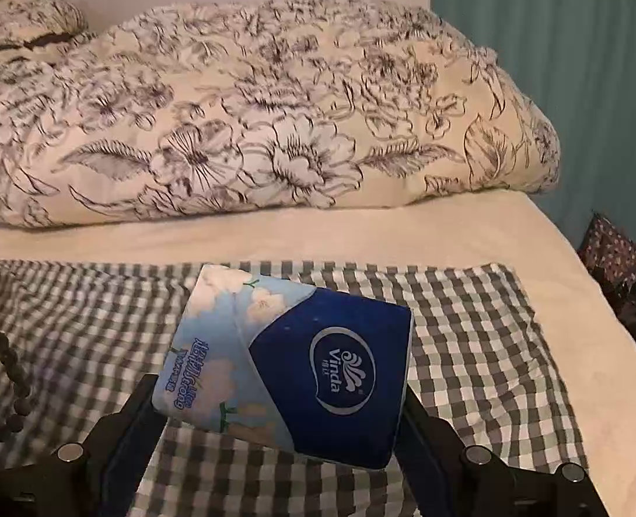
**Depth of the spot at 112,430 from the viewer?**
roughly 7.3 cm

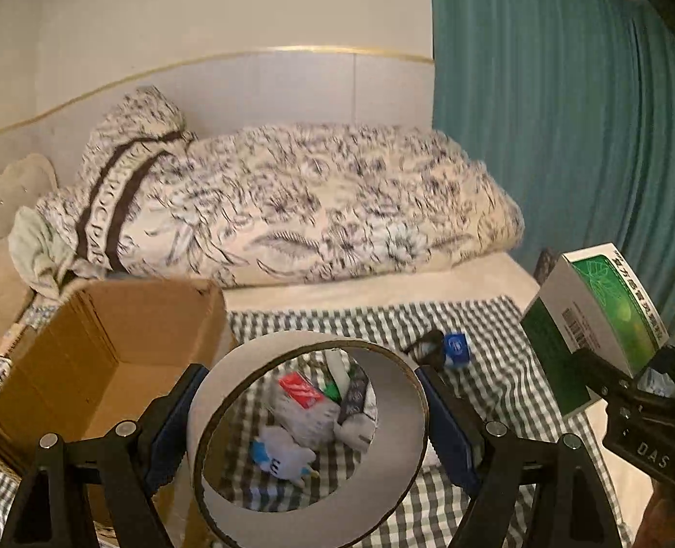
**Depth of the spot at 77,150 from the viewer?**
roughly 101.9 cm

